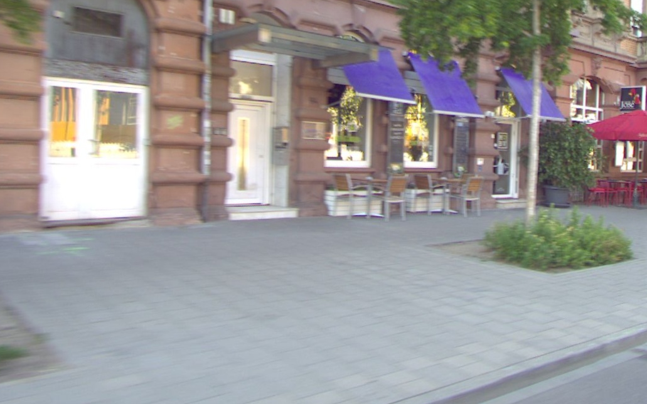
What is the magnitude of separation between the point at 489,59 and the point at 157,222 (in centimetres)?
919

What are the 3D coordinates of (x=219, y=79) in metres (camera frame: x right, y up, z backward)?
(-1.84, 2.10, -11.15)

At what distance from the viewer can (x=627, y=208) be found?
1583cm

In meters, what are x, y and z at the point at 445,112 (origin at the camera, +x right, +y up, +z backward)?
(2.98, 2.09, -14.88)

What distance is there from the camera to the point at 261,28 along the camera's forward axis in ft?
31.1

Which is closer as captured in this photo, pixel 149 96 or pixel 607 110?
pixel 149 96

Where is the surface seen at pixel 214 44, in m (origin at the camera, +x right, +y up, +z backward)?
(-1.86, 2.59, -10.70)

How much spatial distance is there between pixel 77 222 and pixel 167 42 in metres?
3.06

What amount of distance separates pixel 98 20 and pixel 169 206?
3045mm

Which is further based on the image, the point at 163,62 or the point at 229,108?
the point at 229,108

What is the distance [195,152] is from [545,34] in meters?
6.07

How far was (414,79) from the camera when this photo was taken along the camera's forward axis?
14443mm

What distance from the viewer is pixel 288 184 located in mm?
12555

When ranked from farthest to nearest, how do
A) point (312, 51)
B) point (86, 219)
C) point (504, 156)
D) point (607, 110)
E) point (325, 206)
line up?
point (607, 110), point (504, 156), point (325, 206), point (312, 51), point (86, 219)

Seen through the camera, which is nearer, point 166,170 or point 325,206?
point 166,170

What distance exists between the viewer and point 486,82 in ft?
49.8

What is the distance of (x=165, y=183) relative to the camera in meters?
10.5

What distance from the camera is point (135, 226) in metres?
9.87

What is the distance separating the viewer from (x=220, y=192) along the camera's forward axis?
11.4 meters

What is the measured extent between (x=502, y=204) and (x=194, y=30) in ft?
29.2

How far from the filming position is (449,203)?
1474 centimetres

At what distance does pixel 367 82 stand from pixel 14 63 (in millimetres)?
6129

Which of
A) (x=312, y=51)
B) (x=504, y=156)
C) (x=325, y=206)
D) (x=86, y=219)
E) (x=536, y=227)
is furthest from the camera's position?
(x=504, y=156)
